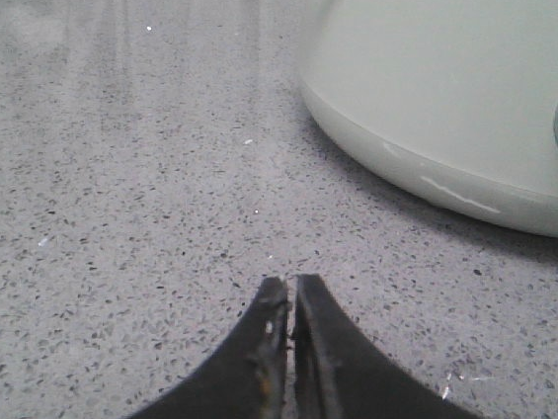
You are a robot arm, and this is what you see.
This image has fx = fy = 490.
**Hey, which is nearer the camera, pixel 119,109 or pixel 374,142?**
Pixel 374,142.

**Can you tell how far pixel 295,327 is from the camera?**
Approximately 4.3 inches.

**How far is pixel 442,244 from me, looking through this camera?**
Approximately 8.6 inches.

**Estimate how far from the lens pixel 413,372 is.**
Approximately 6.4 inches.

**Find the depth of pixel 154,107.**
Approximately 12.0 inches.

